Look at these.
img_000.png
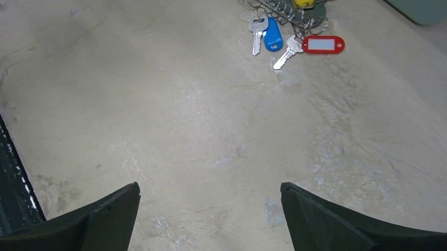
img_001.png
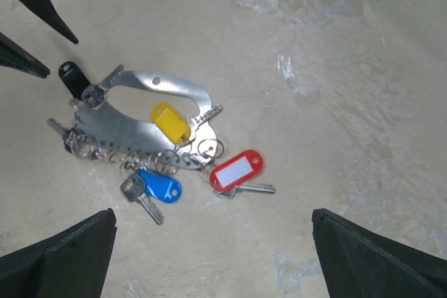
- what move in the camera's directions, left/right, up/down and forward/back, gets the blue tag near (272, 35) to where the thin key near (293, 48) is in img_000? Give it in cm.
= 2.5 to the right; 1.8 down; 0.5 back
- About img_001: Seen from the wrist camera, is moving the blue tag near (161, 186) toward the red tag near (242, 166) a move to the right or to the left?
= right
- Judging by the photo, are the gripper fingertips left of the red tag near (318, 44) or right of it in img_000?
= left
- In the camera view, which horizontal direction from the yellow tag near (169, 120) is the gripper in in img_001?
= right
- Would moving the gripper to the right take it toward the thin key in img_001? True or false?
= false
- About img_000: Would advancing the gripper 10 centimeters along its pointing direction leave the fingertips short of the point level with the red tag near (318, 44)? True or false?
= true
